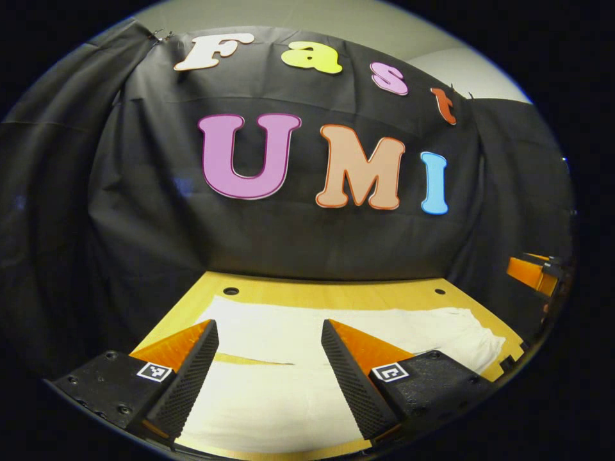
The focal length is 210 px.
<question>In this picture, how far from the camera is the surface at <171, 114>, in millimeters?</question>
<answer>474 millimeters</answer>
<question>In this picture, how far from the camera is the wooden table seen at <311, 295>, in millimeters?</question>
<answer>647 millimeters</answer>
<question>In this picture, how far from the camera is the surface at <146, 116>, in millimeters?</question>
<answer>449 millimeters</answer>
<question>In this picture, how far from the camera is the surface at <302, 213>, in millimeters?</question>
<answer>671 millimeters</answer>
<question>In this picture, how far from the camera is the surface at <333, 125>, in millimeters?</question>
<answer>588 millimeters</answer>
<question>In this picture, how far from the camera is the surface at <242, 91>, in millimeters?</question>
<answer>505 millimeters</answer>
